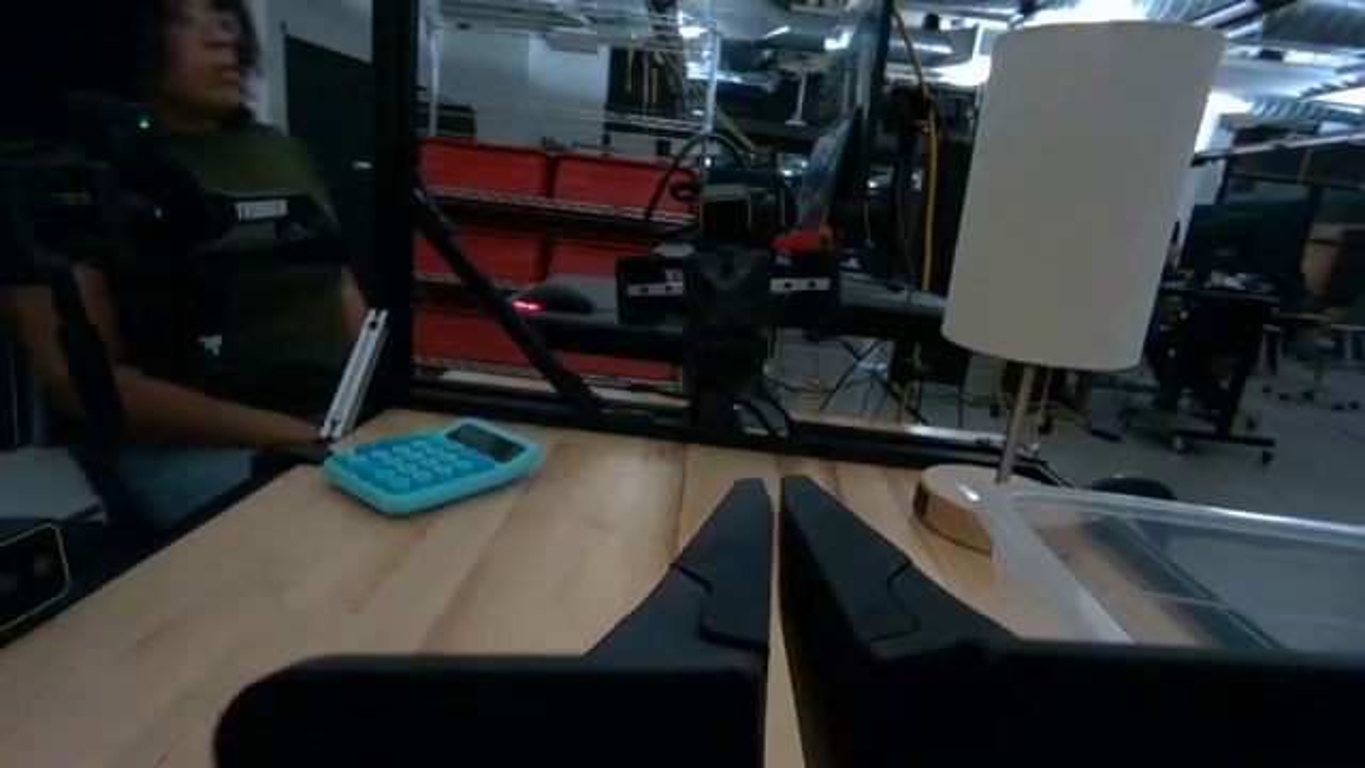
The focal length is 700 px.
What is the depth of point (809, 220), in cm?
106.6
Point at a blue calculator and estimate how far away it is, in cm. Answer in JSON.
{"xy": [410, 472], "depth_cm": 54.0}
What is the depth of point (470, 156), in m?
2.64
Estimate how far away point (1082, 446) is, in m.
3.81
